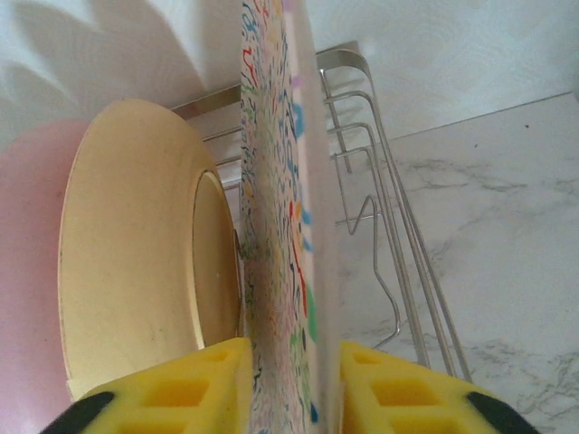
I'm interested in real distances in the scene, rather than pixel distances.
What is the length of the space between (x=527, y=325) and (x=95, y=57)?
32.8 cm

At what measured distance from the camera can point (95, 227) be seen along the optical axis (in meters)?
0.113

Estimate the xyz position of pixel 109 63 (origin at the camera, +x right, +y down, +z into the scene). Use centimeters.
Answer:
(-11.6, -10.2, 22.9)

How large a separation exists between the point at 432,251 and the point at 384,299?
5.2 centimetres

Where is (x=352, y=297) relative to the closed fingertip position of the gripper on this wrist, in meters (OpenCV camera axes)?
(0.048, 0.024, 0.183)

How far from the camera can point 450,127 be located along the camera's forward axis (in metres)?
0.307

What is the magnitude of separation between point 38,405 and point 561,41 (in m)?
0.350

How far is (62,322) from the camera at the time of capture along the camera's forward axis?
10.4 cm

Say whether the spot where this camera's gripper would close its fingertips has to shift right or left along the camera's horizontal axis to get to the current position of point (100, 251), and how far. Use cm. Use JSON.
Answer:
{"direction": "left", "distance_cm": 6.0}

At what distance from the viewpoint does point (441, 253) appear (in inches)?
10.52

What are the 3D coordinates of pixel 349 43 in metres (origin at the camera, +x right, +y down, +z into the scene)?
(0.040, -0.116, 0.232)

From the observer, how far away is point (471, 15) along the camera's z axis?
0.221m

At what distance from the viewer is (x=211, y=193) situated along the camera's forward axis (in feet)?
0.639

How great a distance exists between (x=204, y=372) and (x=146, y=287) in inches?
2.22

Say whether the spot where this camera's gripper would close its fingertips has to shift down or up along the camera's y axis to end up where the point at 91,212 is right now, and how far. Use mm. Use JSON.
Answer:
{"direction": "up", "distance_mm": 38}

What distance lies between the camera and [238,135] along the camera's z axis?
29.4 cm

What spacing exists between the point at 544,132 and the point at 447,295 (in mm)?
153

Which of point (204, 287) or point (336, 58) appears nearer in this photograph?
point (204, 287)

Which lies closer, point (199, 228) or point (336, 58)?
point (199, 228)

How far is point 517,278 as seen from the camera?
24.3cm

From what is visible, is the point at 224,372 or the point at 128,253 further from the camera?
the point at 128,253

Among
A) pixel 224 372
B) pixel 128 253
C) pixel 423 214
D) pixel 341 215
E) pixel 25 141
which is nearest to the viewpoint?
pixel 224 372

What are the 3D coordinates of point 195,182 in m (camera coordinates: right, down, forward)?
(-0.044, -0.018, 0.168)

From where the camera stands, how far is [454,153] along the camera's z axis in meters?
0.296

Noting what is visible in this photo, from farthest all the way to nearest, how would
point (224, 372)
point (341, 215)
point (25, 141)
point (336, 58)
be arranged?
point (341, 215)
point (336, 58)
point (25, 141)
point (224, 372)

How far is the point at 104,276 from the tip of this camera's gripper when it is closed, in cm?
6.3

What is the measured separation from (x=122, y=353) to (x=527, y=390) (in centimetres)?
23.4
